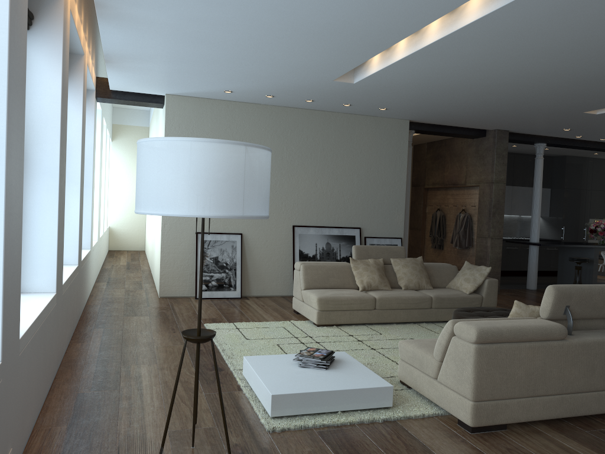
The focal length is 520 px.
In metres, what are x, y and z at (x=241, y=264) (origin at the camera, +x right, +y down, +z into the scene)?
(-0.94, 0.57, 8.02)

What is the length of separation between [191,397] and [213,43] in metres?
3.32

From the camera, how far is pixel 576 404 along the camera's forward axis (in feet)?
12.0

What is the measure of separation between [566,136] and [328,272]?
19.8 ft

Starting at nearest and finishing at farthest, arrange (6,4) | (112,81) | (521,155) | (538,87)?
(6,4) → (538,87) → (112,81) → (521,155)

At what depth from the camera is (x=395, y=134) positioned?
8844 millimetres

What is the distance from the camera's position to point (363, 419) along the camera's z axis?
11.6 ft

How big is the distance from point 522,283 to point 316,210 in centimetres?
556

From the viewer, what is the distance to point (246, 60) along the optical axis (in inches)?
224

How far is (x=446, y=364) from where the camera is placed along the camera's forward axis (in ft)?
12.0

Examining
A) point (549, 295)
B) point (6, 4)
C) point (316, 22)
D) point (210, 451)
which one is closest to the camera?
point (6, 4)

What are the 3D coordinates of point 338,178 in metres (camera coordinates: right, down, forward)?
(0.58, -0.79, 8.56)

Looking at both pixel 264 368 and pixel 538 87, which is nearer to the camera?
pixel 264 368

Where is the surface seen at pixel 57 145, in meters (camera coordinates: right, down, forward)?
(-1.89, -0.63, 4.04)

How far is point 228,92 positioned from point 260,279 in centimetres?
288

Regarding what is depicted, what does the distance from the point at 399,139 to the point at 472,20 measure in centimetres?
462

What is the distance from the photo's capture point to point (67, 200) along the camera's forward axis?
5773 mm

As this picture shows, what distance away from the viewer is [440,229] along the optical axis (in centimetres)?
1117

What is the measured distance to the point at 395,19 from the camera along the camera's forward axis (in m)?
4.30

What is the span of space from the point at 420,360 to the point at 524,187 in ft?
33.9

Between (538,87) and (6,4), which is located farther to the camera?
(538,87)

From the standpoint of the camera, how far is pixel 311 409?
11.6 ft
